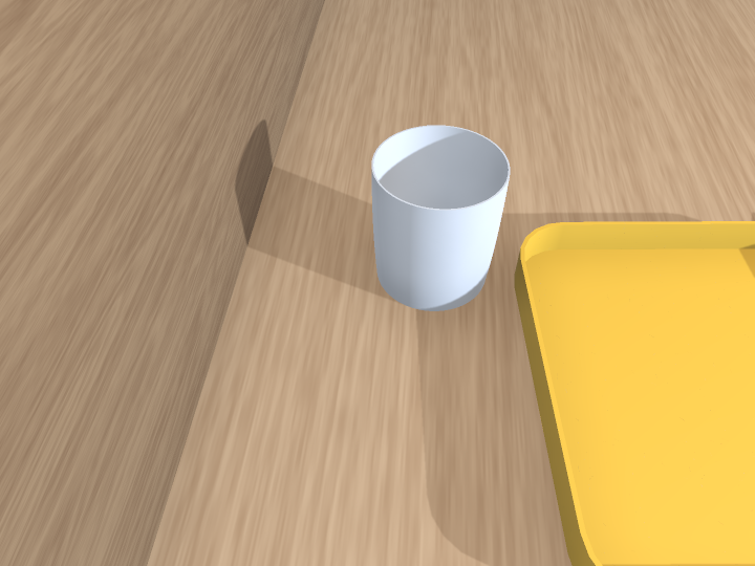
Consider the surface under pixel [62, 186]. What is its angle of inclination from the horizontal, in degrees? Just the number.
90
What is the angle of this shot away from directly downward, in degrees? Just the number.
42
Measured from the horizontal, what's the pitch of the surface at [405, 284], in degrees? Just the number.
87
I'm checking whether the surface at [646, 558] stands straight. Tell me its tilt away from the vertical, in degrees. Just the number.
90
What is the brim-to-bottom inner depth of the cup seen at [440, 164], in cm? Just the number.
8.8
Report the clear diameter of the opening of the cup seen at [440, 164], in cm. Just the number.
8.4
